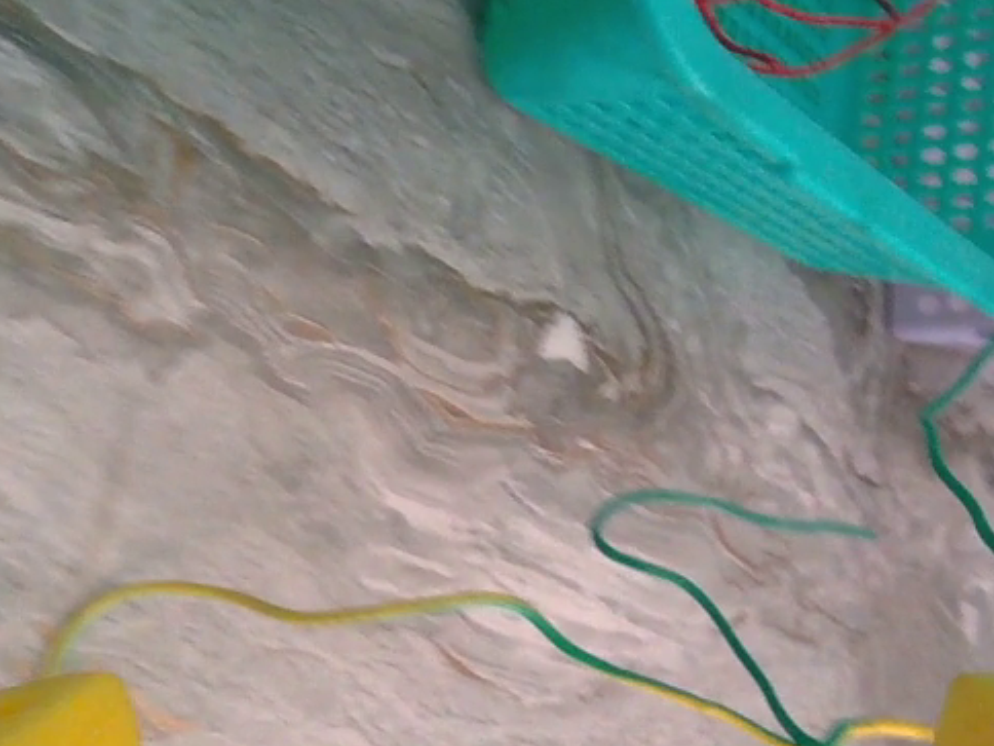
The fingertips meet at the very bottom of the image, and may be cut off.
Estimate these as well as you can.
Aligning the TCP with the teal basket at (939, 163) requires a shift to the right.
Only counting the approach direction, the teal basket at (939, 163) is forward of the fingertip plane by 287 mm.
